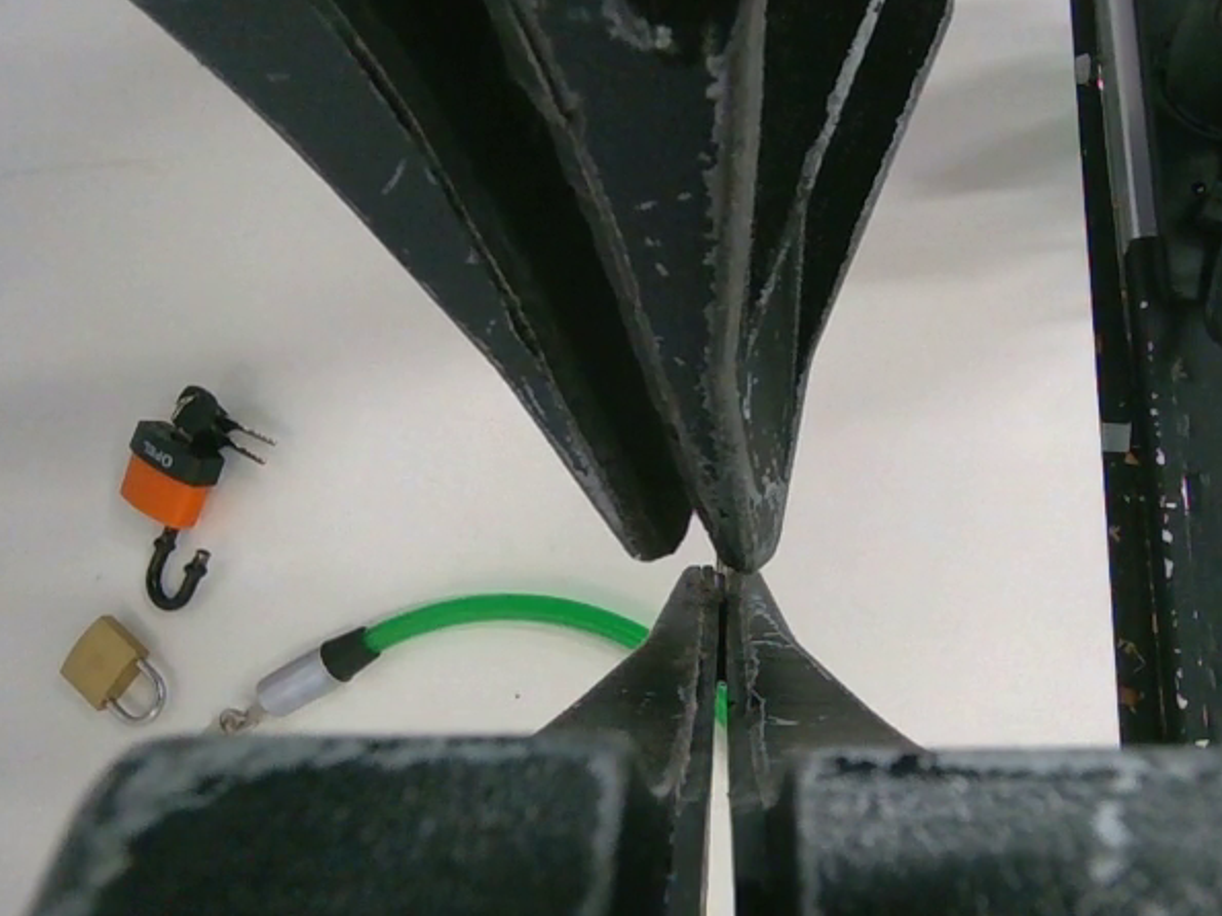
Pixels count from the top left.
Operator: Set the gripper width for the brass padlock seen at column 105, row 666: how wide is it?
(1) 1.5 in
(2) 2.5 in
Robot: 1
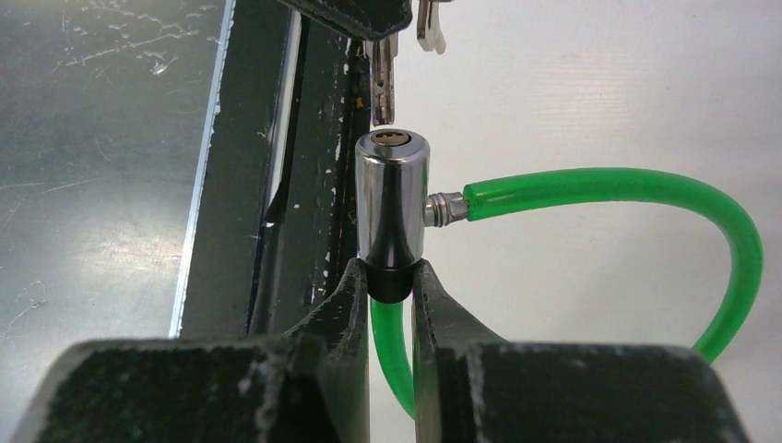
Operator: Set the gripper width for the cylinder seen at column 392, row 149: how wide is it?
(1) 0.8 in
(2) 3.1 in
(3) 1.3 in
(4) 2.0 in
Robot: 1
